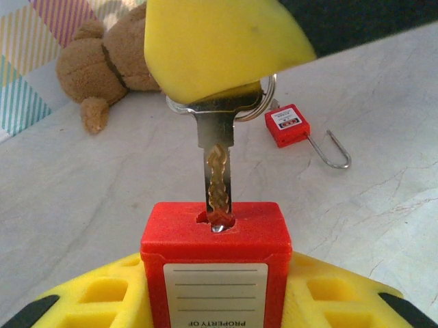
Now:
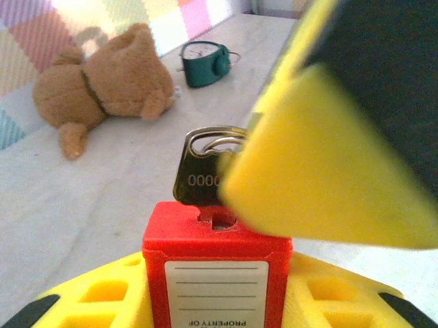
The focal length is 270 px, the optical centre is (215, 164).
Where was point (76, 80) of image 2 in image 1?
[97, 54]
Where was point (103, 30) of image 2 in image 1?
[124, 2]
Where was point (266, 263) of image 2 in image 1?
moved
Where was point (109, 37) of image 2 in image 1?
[129, 9]
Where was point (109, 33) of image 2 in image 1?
[129, 4]
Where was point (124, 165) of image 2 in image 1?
[143, 139]
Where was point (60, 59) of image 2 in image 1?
[81, 32]
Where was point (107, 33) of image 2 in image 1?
[128, 5]
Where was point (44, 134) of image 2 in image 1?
[68, 110]
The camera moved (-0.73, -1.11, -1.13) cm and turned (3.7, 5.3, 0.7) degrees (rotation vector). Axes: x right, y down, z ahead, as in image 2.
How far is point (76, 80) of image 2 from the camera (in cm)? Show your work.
In image 1: (97, 54)
Lens distortion: small
With the camera's turn undone = (97, 54) rotated by (-3.7, -5.3, -0.7) degrees = (68, 71)
Disparity in y = 71 - 80 = -9 px, too small to triangulate
Estimated depth: about 43.1 cm
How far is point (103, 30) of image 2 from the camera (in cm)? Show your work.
In image 1: (124, 2)
Lens distortion: small
With the camera's turn undone = (124, 2) rotated by (-3.7, -5.3, -0.7) degrees = (97, 21)
Disparity in y = 21 - 30 = -9 px, too small to triangulate
Estimated depth: about 54.5 cm
